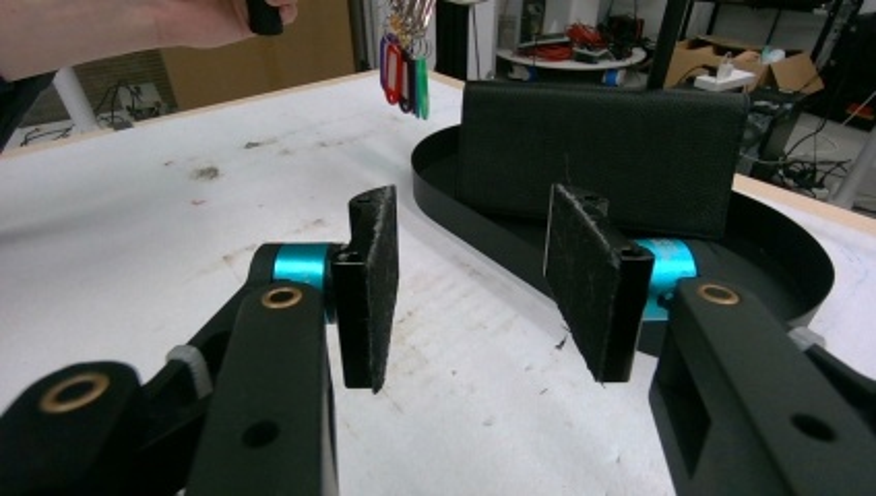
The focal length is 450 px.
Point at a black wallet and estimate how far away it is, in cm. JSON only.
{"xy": [639, 147], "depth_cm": 30.0}
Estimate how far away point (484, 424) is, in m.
0.202
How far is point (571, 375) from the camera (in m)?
0.223
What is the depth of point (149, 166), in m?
0.425
